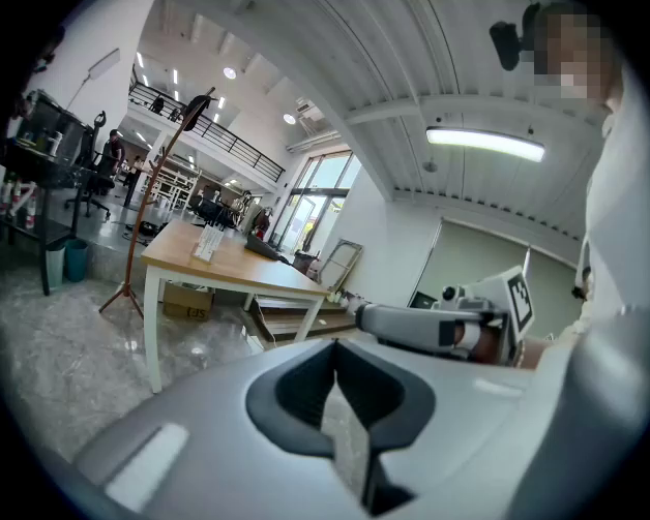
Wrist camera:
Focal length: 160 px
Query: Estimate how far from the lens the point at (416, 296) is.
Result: Roughly 2.31 meters.
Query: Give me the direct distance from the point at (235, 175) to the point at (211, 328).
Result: Roughly 6.30 meters in a straight line.
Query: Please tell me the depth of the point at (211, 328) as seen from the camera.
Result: It's 1.11 meters away.
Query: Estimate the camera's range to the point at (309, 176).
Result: I'd estimate 5.49 meters.
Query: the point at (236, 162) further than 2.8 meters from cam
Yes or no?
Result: yes
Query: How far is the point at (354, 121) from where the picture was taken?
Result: I'd say 1.59 meters.
